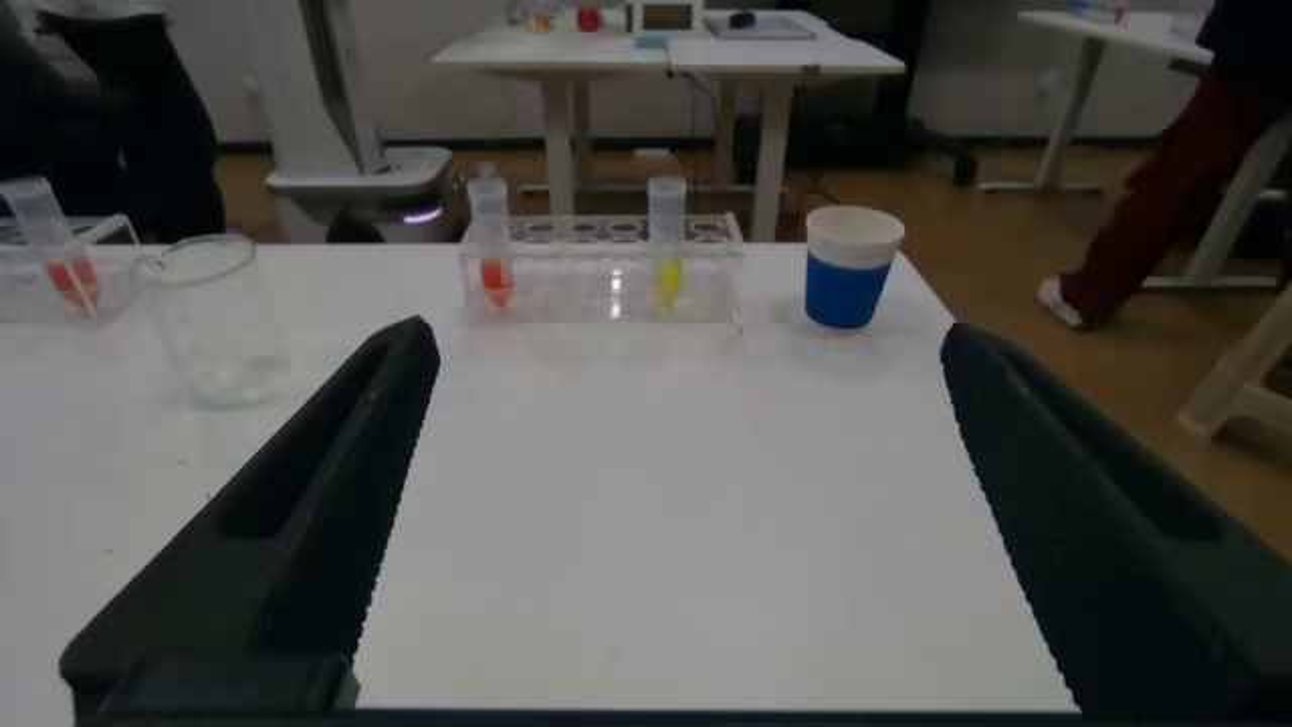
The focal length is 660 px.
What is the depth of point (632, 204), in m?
2.781
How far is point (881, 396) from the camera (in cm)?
50.4
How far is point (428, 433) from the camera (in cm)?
47.0
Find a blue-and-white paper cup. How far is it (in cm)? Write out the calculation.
Pixel: (854, 233)
Endpoints: (853, 328), (856, 207)
Size in pixels = √((856 − 853)² + (328 − 207)²) = 121 px
Real size ≈ 10.4 cm
Depth = focal length × real size ÷ size in pixels = 660 × 10.4 ÷ 121 = 56.7 cm
